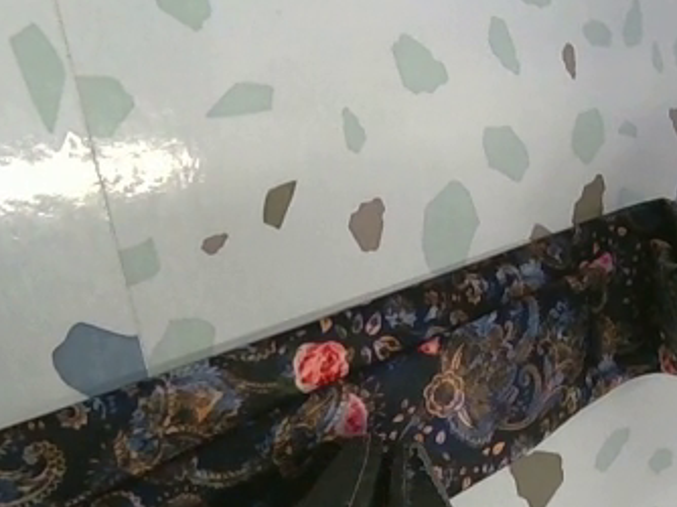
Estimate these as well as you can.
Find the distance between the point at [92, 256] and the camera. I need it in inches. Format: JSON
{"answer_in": 5.1}
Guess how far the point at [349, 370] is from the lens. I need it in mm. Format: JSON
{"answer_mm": 150}
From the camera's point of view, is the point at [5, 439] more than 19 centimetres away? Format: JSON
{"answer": false}
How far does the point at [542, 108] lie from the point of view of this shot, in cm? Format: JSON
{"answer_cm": 19.2}
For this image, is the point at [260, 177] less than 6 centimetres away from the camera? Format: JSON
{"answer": false}
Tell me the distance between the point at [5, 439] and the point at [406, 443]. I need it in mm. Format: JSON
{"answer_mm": 66}
